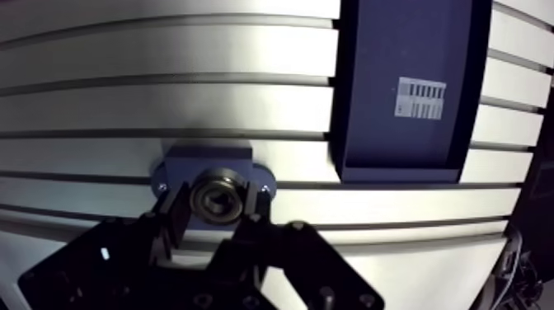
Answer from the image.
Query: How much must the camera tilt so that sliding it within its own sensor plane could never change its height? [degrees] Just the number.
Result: 24
